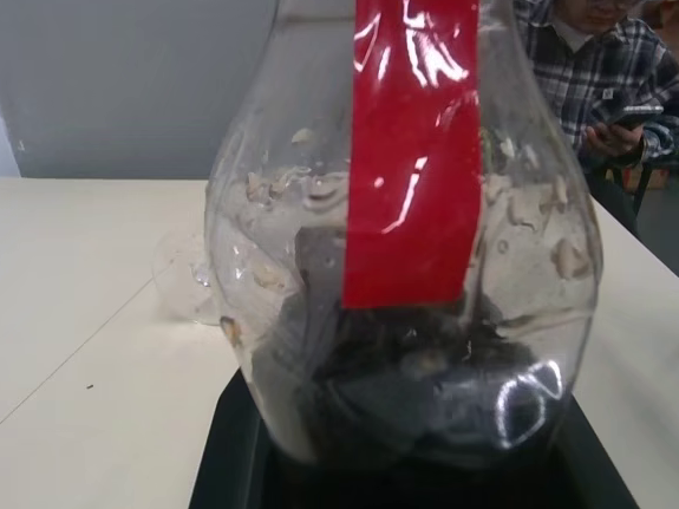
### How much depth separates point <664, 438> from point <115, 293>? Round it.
5 inches.

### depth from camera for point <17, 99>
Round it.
26 inches.

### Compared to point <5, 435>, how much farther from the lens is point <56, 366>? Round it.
2 inches.

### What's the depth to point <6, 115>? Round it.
27 inches.

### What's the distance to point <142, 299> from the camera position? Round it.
14 inches.

